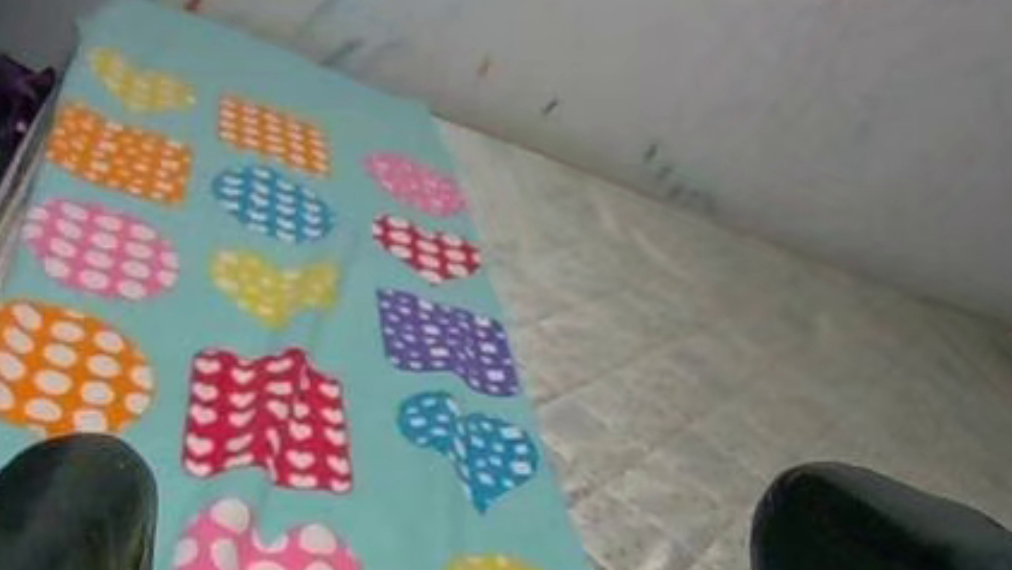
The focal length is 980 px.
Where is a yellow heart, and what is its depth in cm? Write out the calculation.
Pixel: (270, 289)
Opposite edges: (217, 284), (336, 299)
Size in the image = √((336 − 217)² + (299 − 284)²) = 120 px
True size ≈ 10.8 cm
Distance = focal length × true size / size in the image = 980 × 10.8 / 120 = 88.2 cm
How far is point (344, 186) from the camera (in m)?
1.07
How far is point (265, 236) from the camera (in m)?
0.91
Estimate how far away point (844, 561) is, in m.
0.09
